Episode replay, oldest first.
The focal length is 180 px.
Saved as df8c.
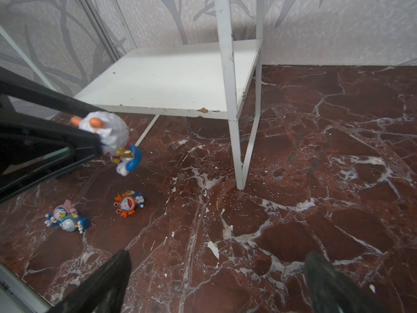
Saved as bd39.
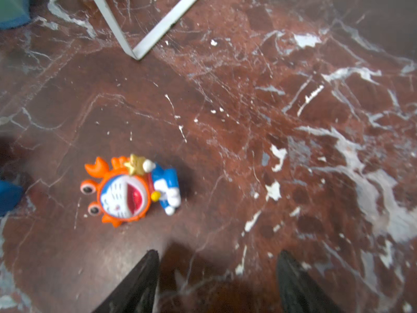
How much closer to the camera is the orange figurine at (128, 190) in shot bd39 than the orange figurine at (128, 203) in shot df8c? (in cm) 23.4 centimeters
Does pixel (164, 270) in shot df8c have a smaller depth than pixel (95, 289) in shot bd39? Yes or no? no
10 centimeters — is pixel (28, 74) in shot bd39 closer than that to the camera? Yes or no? no
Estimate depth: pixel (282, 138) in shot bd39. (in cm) 12.0 centimeters
